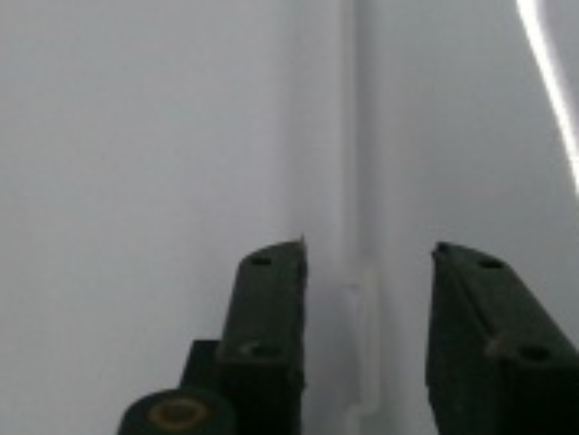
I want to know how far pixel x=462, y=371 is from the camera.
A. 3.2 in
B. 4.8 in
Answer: A.
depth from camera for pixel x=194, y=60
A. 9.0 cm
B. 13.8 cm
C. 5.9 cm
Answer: B.
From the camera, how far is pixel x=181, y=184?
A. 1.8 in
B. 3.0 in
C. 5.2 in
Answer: C.
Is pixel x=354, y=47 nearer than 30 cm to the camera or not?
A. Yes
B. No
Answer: A.
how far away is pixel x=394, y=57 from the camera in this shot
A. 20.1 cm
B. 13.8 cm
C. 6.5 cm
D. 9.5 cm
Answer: B.
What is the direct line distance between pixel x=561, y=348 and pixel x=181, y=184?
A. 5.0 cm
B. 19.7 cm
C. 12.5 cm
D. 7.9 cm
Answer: D.
